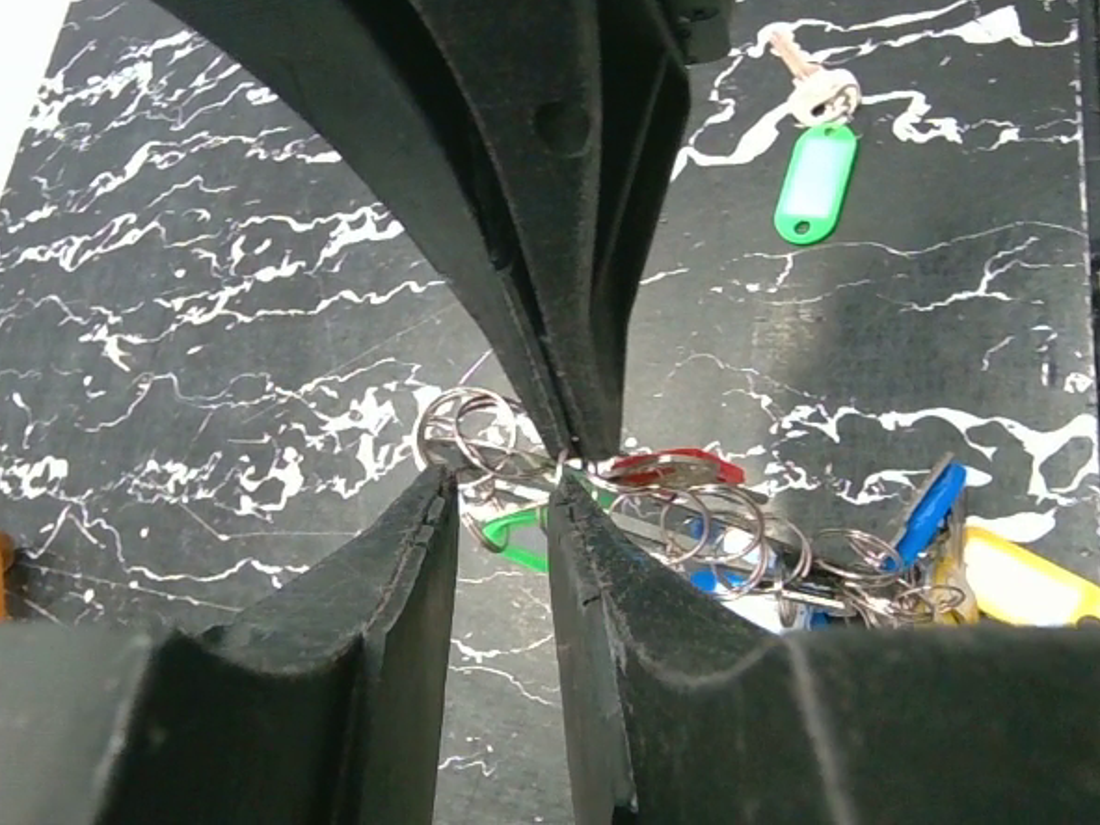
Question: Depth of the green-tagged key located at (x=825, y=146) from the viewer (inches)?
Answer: Depth: 12 in.

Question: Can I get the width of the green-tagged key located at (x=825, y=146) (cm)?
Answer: 2 cm wide.

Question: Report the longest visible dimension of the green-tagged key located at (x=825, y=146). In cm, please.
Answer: That's around 5 cm.

